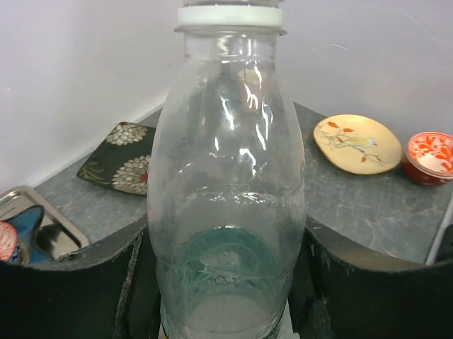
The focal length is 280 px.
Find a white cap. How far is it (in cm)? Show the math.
Location: (217, 14)
Opposite edges: (177, 15), (282, 17)
Apparent size = √((282 − 177)² + (17 − 15)²) = 105 px
Actual size ≈ 2.9 cm
Distance = focal length × actual size / apparent size = 280 × 2.9 / 105 = 7.7 cm
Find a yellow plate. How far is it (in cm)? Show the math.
Location: (359, 145)
Opposite edges: (317, 144), (400, 144)
Apparent size = 400 − 317 = 83 px
Actual size ≈ 19.6 cm
Distance = focal length × actual size / apparent size = 280 × 19.6 / 83 = 66.1 cm
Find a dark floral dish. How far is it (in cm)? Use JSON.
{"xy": [117, 166], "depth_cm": 62.6}
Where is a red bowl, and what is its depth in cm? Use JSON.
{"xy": [428, 152], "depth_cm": 60.3}
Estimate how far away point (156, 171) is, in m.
0.088
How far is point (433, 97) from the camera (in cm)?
61.1
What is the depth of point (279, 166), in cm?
8.4
